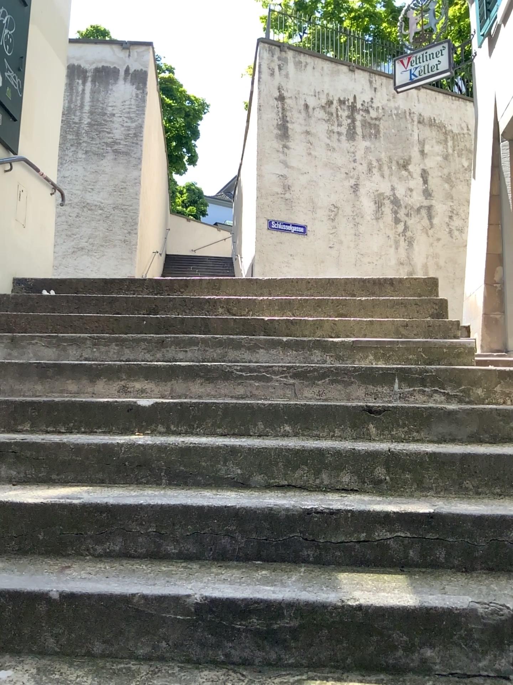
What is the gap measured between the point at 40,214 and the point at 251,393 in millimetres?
2667

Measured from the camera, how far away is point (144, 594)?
1.41m

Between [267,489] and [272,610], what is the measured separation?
0.53 metres

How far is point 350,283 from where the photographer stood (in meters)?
3.88

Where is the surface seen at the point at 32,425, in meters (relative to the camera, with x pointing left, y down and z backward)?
(0.92, 0.35, -2.32)

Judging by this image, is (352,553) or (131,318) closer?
(352,553)

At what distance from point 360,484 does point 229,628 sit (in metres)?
0.72

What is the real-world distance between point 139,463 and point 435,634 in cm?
114

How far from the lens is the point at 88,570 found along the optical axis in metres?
1.59

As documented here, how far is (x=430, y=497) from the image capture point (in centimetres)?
183

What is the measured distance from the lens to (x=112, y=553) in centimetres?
172

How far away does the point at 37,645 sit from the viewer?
1.41 metres

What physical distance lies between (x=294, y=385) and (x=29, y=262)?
2575 millimetres

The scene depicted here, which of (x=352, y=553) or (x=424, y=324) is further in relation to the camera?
(x=424, y=324)

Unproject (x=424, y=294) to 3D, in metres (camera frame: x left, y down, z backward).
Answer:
(-1.07, -0.29, -3.63)

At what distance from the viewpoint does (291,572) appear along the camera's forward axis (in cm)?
159

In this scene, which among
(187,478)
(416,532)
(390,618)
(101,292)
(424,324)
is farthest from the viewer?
(101,292)

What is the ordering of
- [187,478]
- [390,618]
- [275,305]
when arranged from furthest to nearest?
[275,305], [187,478], [390,618]

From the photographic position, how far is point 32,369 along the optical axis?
2.83m

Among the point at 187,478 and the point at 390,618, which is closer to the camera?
the point at 390,618

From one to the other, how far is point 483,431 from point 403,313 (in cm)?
129

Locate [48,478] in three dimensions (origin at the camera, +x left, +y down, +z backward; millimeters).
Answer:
(733, 484, -1993)

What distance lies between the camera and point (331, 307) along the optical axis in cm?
352
